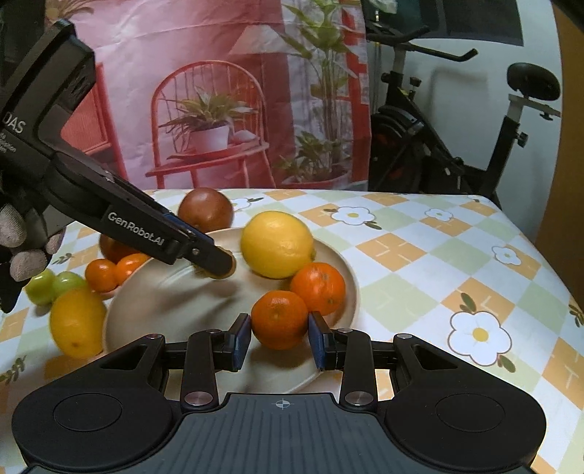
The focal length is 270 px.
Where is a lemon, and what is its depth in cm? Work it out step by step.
Location: (276, 241)
Endpoints: (248, 264), (304, 223)
Span in the image = √((304 − 248)² + (264 − 223)²) = 69 px
Physical span ≈ 5.7 cm
Depth = focal length × physical span ÷ span in the image = 270 × 5.7 ÷ 69 = 22.3 cm
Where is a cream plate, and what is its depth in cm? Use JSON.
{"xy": [175, 302], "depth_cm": 22.4}
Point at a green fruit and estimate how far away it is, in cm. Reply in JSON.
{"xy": [68, 280], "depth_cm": 20.1}
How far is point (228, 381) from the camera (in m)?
0.156
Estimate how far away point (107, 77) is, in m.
0.592
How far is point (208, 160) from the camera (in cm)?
89.8
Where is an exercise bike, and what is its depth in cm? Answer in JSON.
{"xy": [410, 158], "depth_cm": 105.3}
